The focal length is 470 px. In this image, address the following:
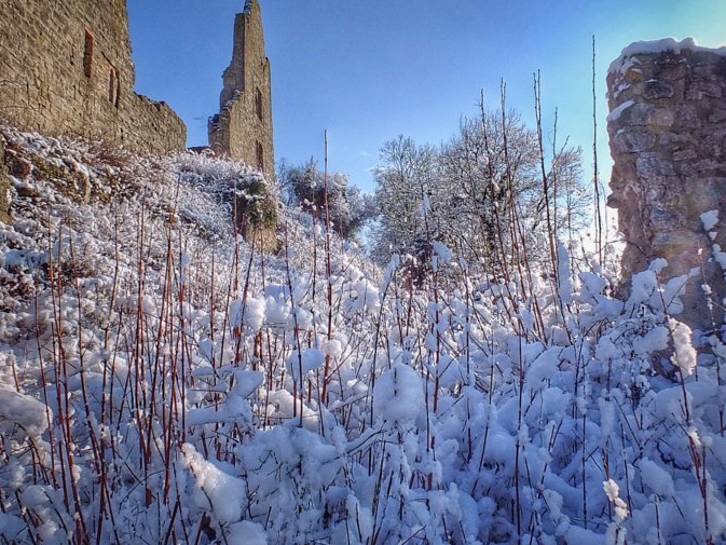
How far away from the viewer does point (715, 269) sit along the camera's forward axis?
10.4 feet

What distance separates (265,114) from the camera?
16003 millimetres

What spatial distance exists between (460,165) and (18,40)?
35.4 feet

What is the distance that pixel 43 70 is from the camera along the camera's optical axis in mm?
6807

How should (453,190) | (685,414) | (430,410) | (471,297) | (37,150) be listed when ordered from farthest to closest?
(453,190), (37,150), (471,297), (430,410), (685,414)

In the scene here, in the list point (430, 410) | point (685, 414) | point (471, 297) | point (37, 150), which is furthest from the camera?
point (37, 150)

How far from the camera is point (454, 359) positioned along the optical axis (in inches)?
82.4

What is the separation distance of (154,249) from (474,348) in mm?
3398

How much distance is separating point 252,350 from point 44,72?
23.0ft

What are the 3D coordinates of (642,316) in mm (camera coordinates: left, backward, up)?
(-1245, -2085, -192)

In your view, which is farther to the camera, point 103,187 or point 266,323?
point 103,187

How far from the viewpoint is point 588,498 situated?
1660mm

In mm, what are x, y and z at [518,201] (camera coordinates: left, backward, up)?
(-4718, -14078, 2183)

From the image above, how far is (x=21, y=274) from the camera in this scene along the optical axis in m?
3.46

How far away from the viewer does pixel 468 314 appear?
254cm

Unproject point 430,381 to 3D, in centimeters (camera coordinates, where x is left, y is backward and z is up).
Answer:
(-32, -222, -50)

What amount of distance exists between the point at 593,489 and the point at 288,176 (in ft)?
69.2

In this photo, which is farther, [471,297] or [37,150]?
[37,150]

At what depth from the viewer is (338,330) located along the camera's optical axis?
2556 mm

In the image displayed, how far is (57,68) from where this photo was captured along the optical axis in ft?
23.4

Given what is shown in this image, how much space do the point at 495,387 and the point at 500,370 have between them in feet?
0.27

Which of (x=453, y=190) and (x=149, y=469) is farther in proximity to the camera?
(x=453, y=190)

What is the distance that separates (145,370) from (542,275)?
2269mm
